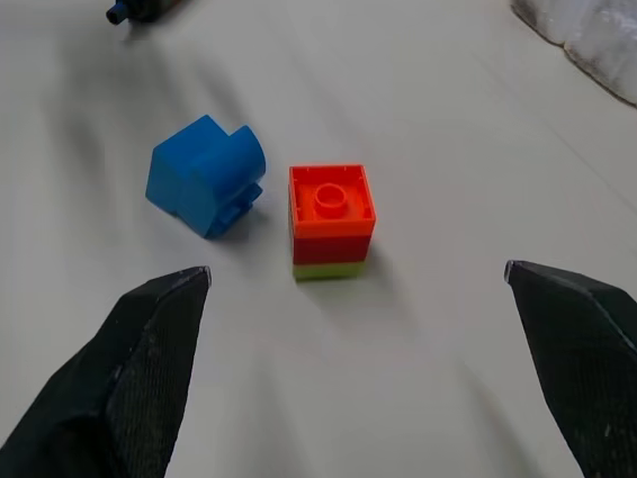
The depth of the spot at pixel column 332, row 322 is 18.7 cm.
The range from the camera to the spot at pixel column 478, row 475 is 15.4 cm.
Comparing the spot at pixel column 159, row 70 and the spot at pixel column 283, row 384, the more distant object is the spot at pixel column 159, row 70.
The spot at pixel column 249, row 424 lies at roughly 15.9 cm from the camera.
